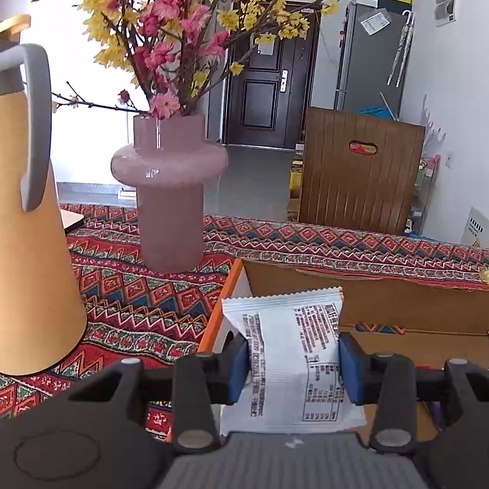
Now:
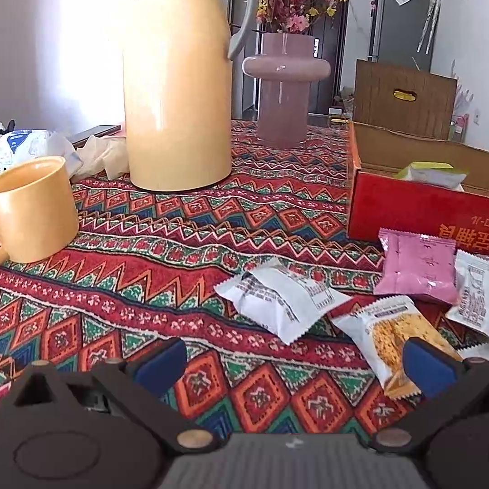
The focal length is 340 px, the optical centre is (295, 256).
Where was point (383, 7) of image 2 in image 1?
[352, 38]
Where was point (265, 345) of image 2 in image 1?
out of view
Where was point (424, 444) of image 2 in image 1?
on the gripper
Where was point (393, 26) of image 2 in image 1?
[361, 59]
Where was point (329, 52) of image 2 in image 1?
[297, 85]
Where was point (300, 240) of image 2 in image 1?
out of view
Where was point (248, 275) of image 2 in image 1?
out of view
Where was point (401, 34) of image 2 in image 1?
[371, 66]
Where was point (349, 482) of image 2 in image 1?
on the gripper
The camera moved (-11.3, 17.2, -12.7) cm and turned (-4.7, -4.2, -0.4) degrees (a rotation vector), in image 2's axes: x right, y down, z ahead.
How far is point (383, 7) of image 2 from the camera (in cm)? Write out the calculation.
In image 1: (352, 38)
Lens distortion: too large to triangulate
Estimated depth ~ 233.3 cm
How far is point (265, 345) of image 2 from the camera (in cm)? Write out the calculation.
In image 1: out of view, so can't triangulate
Estimated depth ~ 20.9 cm
